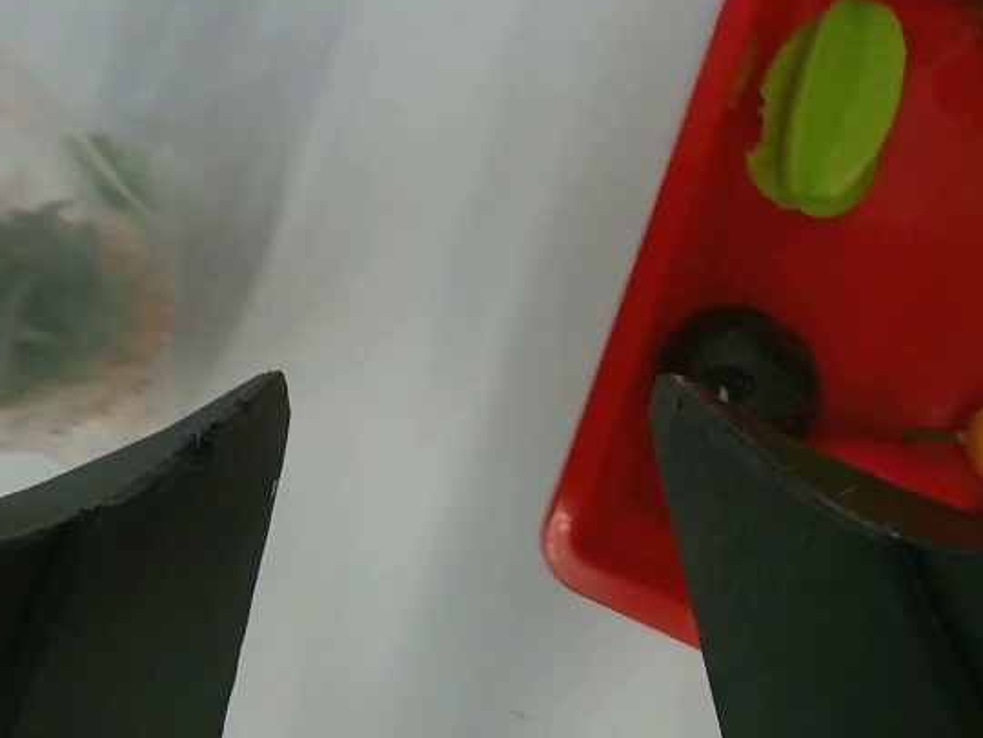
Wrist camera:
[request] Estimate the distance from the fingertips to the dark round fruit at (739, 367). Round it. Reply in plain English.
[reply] The straight-line distance between the gripper tips and the dark round fruit at (739, 367) is 18 centimeters.
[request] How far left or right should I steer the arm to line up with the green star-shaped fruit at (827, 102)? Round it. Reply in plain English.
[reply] The lateral shift required before the jaws line up with the green star-shaped fruit at (827, 102) is 14 centimeters right.
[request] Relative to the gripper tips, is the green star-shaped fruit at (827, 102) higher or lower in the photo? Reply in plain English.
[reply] In the photo, the green star-shaped fruit at (827, 102) appears higher than the gripper tips.
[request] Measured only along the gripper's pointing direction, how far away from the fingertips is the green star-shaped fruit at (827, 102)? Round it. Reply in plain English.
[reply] To be level with the green star-shaped fruit at (827, 102), the gripper must still advance 16 centimeters.
